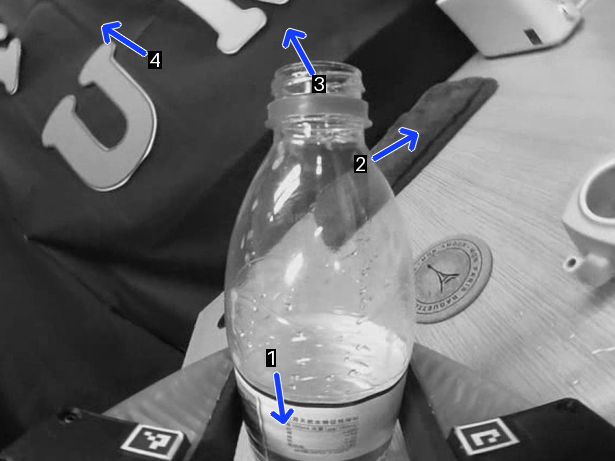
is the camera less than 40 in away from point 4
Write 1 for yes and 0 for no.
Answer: 1
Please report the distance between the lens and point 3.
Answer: 19.3 in
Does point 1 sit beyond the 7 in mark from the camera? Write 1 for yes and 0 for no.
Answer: 0
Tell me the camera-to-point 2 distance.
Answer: 18.5 in
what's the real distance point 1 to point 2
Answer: 18.5 in
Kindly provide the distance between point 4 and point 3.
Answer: 15.1 in
